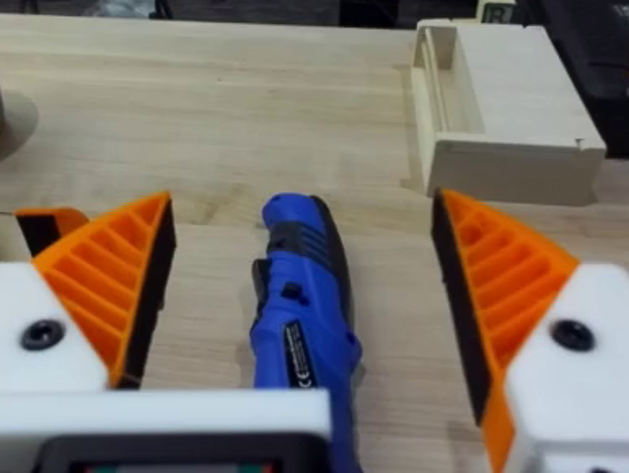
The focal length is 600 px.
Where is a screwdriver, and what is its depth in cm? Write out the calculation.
Location: (303, 302)
Endpoints: (250, 332), (356, 332)
Apparent size = 356 − 250 = 106 px
Physical size ≈ 5.4 cm
Depth = focal length × physical size / apparent size = 600 × 5.4 / 106 = 30.6 cm
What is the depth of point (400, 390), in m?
0.313
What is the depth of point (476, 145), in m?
0.401
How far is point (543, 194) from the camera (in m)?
0.421
